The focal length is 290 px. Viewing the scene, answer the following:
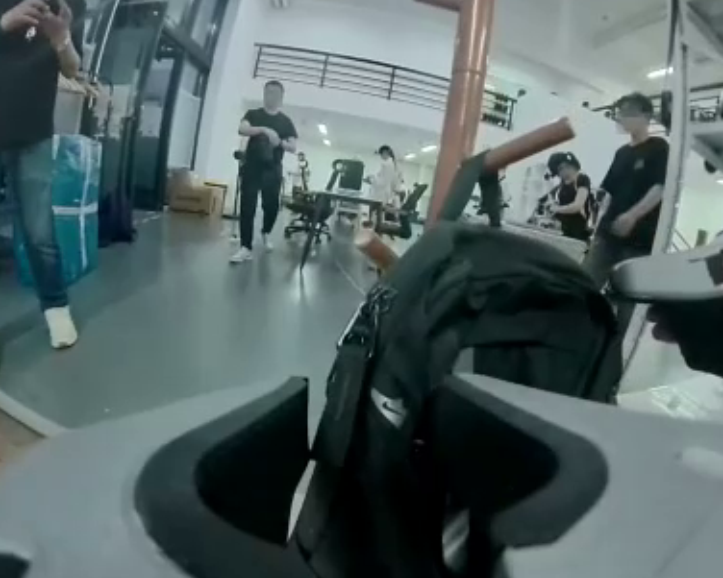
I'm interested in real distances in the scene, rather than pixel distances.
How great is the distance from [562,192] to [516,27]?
4.64 meters

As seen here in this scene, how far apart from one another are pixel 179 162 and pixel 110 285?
3.34 m

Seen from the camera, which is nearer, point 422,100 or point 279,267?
point 279,267

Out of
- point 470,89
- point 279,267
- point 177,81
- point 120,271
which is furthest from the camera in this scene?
point 177,81

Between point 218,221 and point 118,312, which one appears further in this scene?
point 218,221

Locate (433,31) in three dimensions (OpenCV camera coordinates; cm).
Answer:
(140.5, -501.8, 422.9)

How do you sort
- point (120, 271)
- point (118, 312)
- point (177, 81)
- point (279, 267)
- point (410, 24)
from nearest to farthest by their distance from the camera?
1. point (118, 312)
2. point (120, 271)
3. point (279, 267)
4. point (177, 81)
5. point (410, 24)

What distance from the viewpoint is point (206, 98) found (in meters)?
3.90

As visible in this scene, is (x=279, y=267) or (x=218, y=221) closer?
(x=279, y=267)

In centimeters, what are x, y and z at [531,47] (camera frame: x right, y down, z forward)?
(347.6, -479.5, 405.3)

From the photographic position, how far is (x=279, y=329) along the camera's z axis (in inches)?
63.64

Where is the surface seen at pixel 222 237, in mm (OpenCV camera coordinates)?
(-1628, -568, 3171)

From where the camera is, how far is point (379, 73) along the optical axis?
4.68 meters

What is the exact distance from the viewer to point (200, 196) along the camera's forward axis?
12.566ft

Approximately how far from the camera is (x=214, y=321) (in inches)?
60.58

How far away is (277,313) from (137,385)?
2.949ft

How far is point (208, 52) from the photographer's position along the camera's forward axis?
347.9cm

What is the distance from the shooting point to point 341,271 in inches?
108.57

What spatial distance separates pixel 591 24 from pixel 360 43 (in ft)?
14.55

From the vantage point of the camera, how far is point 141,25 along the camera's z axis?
1.70 m

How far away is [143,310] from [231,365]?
2.374 feet

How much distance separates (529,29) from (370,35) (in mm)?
3160

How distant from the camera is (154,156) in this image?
3366 mm
